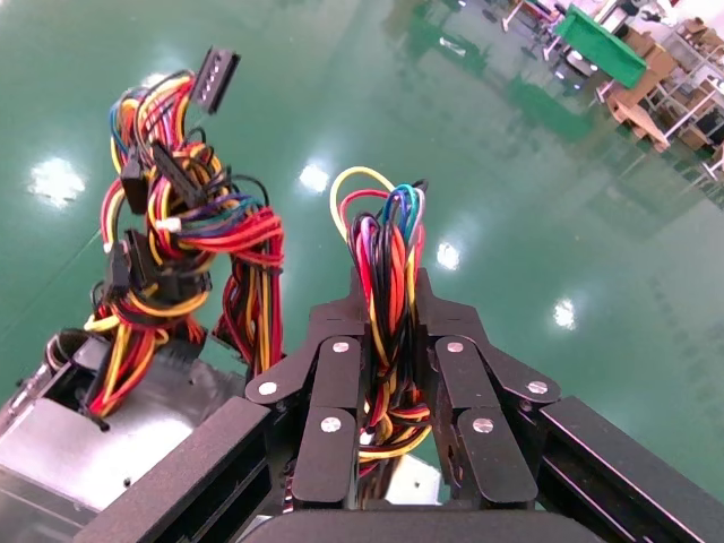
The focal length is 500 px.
- I need the actual distance from point (183, 429) to point (138, 303), not the on-screen one.
- Approximately 0.07 meters.
- Would you say point (138, 303) sits under 0.4 meters away from the camera?
- Yes.
- Please identify which of point (454, 270) and point (137, 375) is nearest the camera.
- Point (137, 375).
- Estimate the distance from the camera to point (559, 300).
- Approximately 2.43 meters.
- Please tell me whether point (448, 96) or point (690, 50) is farther from the camera.
- Point (690, 50).
- depth from camera for point (183, 429)
- Approximately 0.22 meters.
- Point (454, 270) is how far from point (137, 375)?
- Approximately 2.04 meters.
